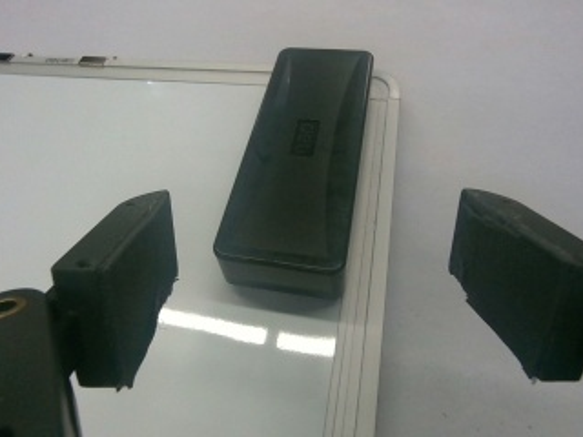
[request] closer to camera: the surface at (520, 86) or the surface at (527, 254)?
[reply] the surface at (527, 254)
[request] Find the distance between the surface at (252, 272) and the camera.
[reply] approximately 15.0 cm
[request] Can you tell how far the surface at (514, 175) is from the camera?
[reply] approximately 19.9 cm
